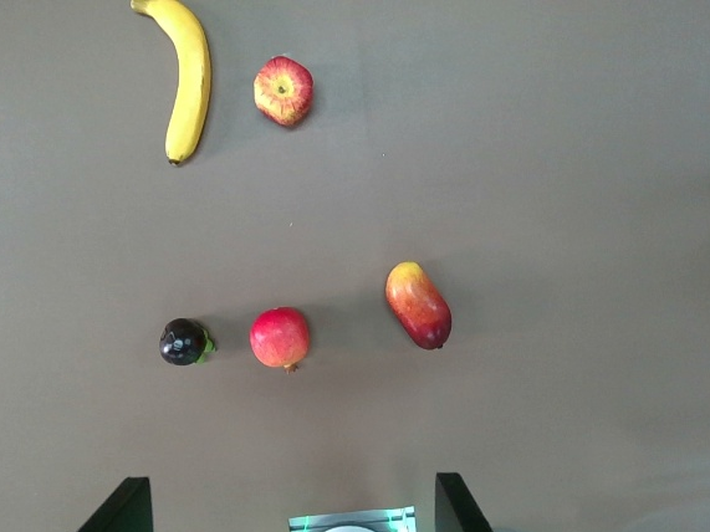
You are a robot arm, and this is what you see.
Q1. Could the gripper sweep through the whole left half of the photo and hit the banana?
A1. yes

Q2. Would cropping away the left half of this picture keep the banana in view?
A2. no

